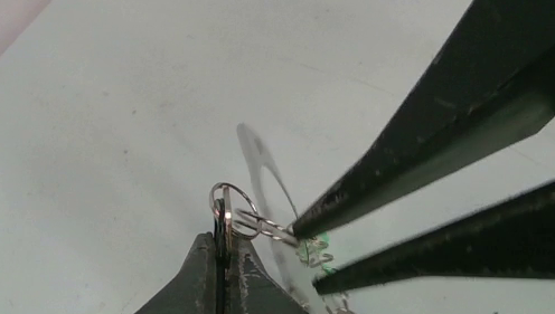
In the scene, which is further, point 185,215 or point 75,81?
point 75,81

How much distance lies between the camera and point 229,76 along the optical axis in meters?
0.495

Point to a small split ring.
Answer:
(233,205)

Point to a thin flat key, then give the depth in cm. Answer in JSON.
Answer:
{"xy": [225, 284], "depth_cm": 10.3}

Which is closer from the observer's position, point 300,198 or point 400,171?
point 400,171

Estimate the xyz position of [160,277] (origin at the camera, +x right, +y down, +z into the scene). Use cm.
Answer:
(-10.4, 10.7, 41.5)

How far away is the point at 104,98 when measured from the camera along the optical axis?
526mm

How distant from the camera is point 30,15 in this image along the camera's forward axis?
623mm

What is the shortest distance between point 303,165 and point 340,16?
16.5 cm

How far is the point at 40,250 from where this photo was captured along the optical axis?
458 mm

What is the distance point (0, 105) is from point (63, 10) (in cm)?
14.9

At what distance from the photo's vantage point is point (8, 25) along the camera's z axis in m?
0.607

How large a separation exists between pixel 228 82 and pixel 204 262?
0.394m

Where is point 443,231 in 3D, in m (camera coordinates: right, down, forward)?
(0.035, 0.016, 0.104)

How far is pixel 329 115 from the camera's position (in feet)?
1.464

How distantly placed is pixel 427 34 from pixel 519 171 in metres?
0.152

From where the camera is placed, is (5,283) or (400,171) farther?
(5,283)

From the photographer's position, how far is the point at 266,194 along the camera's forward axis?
0.426 m

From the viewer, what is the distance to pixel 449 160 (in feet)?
0.367
